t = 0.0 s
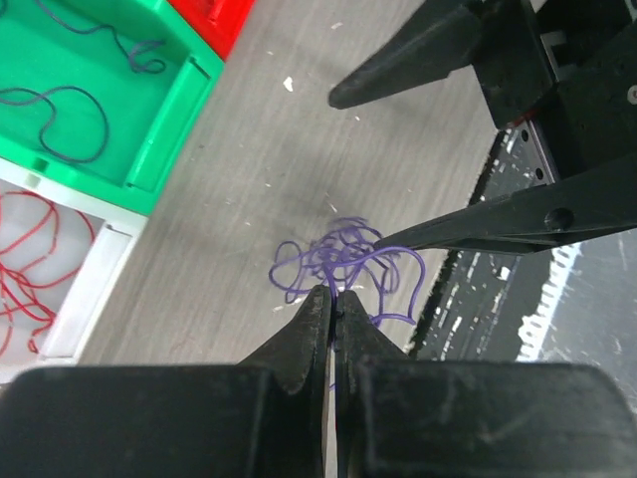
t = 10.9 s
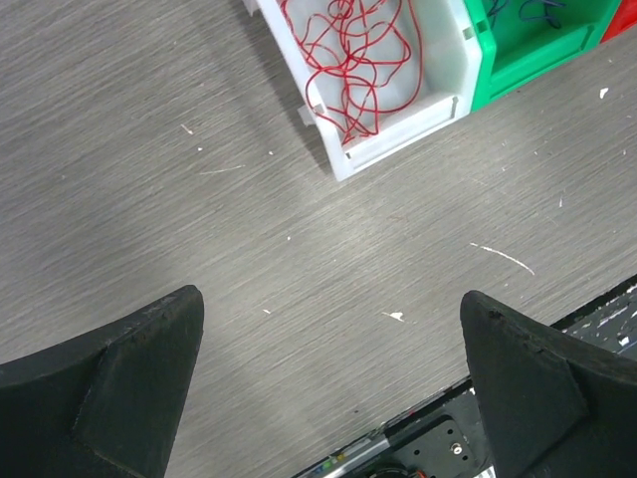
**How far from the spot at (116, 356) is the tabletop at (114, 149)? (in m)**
0.289 m

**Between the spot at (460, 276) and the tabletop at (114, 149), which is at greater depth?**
the spot at (460, 276)

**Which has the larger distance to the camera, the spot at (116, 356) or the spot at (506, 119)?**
the spot at (506, 119)

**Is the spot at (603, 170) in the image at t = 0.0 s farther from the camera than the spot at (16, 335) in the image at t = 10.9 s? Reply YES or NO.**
NO

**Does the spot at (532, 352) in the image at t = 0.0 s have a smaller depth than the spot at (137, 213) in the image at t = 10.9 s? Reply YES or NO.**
NO

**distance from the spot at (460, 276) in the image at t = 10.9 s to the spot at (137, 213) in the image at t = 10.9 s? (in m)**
0.292 m

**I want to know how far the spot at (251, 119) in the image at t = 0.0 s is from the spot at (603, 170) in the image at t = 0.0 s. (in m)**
0.265 m

